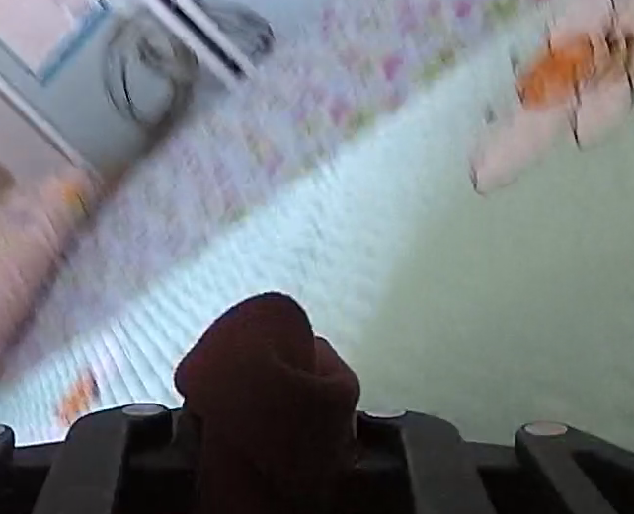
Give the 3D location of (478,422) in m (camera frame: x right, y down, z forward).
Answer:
(0.055, 0.057, 0.241)

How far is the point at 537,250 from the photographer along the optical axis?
28.1 centimetres

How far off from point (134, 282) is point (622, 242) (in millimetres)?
564

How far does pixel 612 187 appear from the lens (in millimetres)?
267

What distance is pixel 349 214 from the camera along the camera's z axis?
1.446 ft

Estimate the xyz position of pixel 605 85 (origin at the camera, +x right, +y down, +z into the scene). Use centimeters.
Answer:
(13.6, -7.8, 31.5)

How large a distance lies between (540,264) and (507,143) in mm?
101

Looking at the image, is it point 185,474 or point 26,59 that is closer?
point 185,474

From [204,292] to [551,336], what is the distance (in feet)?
1.129

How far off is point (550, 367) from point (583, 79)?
0.553 ft

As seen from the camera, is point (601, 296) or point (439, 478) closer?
point (439, 478)

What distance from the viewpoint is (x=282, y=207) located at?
1.772 feet

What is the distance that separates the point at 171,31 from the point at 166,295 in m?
1.882

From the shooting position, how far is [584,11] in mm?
377

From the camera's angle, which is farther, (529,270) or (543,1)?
(543,1)

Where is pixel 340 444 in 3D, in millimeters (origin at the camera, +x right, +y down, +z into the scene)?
(3, 25, 95)

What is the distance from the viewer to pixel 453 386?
264 millimetres

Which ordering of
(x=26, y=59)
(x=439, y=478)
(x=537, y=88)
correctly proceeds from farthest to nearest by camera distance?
(x=26, y=59)
(x=537, y=88)
(x=439, y=478)

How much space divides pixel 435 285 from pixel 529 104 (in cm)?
11.5

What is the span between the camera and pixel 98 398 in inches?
21.93

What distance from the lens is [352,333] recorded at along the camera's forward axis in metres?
0.345

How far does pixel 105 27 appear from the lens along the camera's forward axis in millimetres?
2295

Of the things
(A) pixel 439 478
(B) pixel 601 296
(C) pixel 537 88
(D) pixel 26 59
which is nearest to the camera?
(A) pixel 439 478
